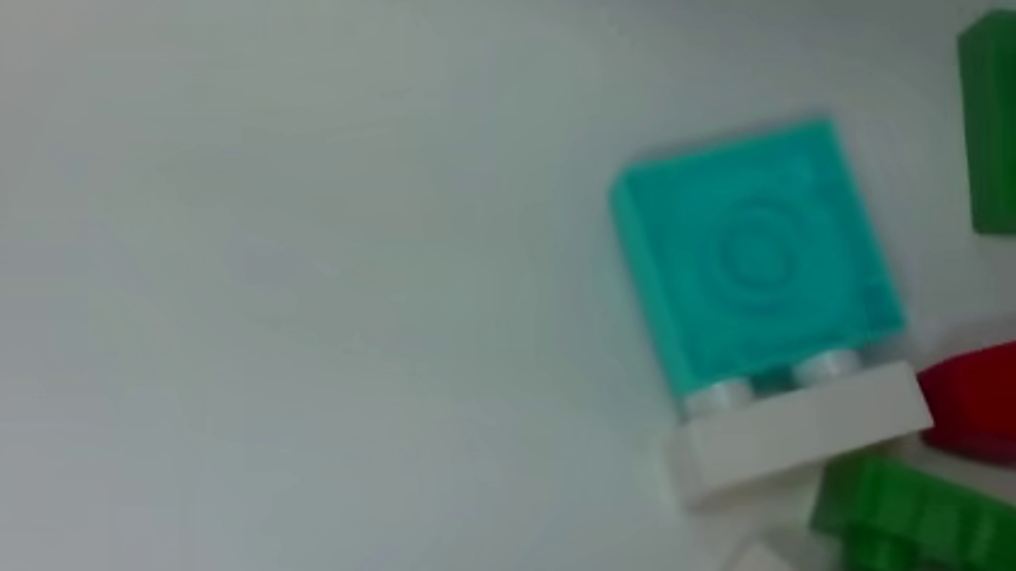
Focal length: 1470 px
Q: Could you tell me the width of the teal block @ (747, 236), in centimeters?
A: 3.3
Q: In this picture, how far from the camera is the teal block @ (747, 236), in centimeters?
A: 20.4
